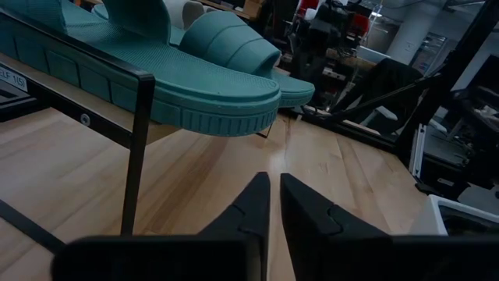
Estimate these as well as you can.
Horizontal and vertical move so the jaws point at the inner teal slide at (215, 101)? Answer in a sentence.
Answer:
To point right at the inner teal slide at (215, 101), I need to shift 3.5 cm to the left and 2.3 cm up.
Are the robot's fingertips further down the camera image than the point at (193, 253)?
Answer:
No.
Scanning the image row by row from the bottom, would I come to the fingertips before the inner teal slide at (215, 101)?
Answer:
Yes.
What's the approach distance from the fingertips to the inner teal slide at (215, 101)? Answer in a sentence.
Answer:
The forward offset of the inner teal slide at (215, 101) from the gripper's fingertips along the gripper's pointing direction is 7.7 cm.
